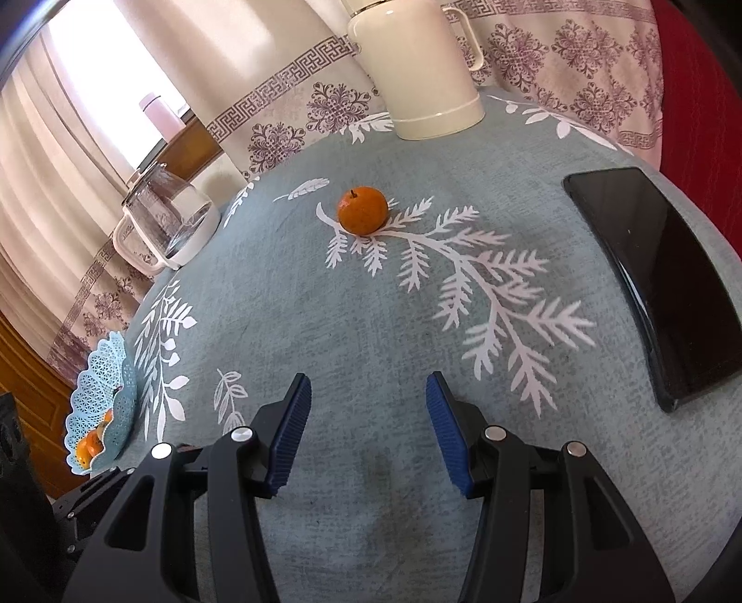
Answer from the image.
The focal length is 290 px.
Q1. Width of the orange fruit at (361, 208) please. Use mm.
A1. 39 mm

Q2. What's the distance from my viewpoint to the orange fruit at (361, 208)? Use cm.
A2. 20.4 cm

